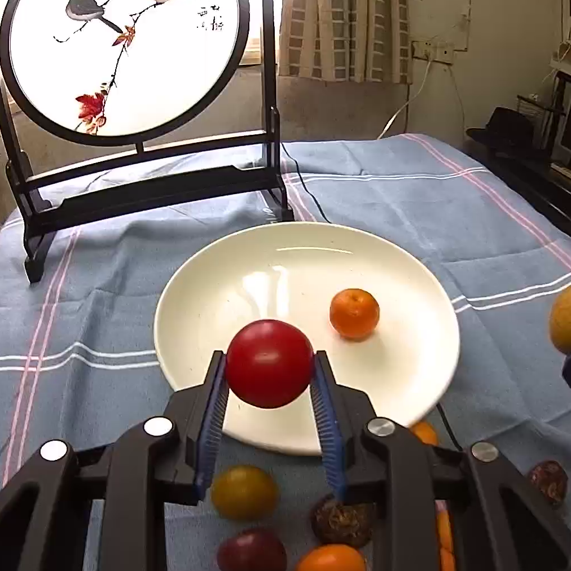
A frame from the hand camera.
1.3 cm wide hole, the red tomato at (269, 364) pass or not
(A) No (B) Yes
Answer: (A)
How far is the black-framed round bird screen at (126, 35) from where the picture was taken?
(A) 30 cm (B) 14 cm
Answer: (A)
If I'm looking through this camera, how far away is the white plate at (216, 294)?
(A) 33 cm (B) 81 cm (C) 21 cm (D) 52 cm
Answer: (A)
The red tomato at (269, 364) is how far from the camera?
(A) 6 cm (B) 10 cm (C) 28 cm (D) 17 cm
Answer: (B)
